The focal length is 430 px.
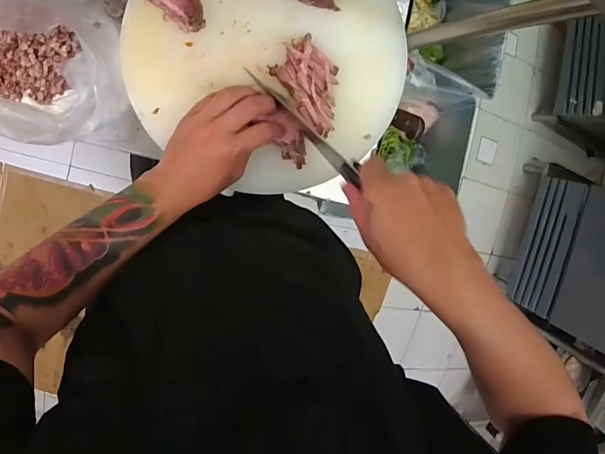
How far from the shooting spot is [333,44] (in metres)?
0.499

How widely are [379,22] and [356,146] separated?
6.54 inches

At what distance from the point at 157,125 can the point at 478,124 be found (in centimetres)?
146.9

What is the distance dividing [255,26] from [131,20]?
0.151 meters

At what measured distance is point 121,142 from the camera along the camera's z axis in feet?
1.814

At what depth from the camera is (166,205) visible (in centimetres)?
44.5

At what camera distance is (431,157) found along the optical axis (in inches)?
41.52

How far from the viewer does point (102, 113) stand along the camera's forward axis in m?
0.470

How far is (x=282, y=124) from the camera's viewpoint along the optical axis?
49.2 cm

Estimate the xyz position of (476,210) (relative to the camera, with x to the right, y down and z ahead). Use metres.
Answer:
(0.757, -0.054, 1.761)

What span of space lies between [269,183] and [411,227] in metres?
0.232

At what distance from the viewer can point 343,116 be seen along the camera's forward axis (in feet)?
1.712

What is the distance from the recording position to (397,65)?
1.721 ft

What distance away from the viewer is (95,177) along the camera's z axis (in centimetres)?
128.9

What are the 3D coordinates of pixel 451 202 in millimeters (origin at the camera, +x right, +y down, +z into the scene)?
(133, -19, 368)

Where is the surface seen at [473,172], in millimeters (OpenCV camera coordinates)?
(717, -207, 1685)
